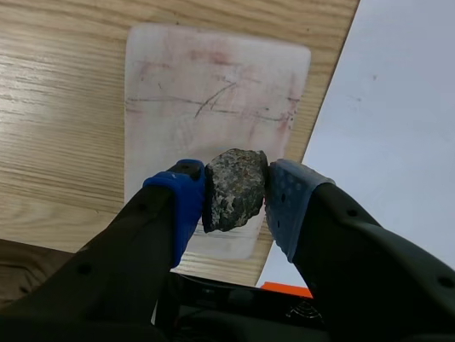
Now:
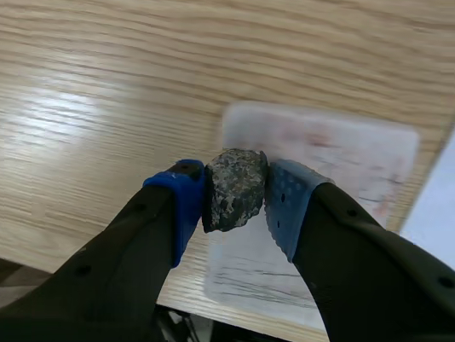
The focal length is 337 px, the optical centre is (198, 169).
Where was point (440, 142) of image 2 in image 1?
[333, 65]
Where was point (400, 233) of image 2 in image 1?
[306, 159]
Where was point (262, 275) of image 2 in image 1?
hidden
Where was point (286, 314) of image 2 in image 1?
[206, 248]
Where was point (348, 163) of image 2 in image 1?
[250, 82]
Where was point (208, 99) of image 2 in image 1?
[114, 24]
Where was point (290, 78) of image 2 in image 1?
[192, 0]
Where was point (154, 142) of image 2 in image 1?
[62, 74]
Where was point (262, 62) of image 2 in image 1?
out of view
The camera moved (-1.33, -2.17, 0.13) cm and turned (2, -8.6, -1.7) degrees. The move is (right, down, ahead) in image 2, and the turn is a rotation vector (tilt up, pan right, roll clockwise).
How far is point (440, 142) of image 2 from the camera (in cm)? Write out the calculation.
In image 1: (333, 65)
Lens distortion: small
Without the rotation = (333, 65) rotated by (-2, 8.6, 1.7) degrees = (397, 75)
Disparity in y = 75 − 142 = -67 px
Pixels from centre = 75 − 169 = -94 px
Depth = (focal length × move down − pixels from centre × move ahead) ÷ disparity = (337 × (-2.17) − (-94) × 0.13) ÷ (-67) = (-731.29 − (-12.22)) ÷ (-67) = -719.07 ÷ (-67) = 10.7 cm
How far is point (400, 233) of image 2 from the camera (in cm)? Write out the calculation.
In image 1: (306, 159)
Lens distortion: small
Without the rotation = (306, 159) rotated by (-2, 8.6, 1.7) degrees = (365, 175)
Disparity in y = 175 − 233 = -58 px
Pixels from centre = 175 − 169 = 6 px
Depth = (focal length × move down − pixels from centre × move ahead) ÷ disparity = (337 × (-2.17) − 6 × 0.13) ÷ (-58) = (-731.29 − 0.78) ÷ (-58) = -732.07 ÷ (-58) = 12.6 cm
